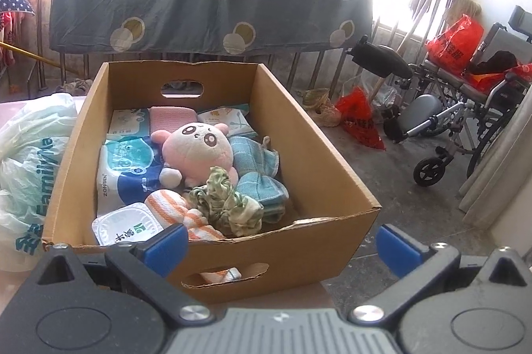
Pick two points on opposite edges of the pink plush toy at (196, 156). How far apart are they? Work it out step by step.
Actual span ≈ 8.9 cm
Edge pixels: (165, 163), (232, 150)
Span in the image = sqrt((232 - 165)^2 + (163 - 150)^2) = 68 px
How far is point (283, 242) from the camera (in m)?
0.229
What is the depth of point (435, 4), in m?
1.564
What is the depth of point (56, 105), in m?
0.304
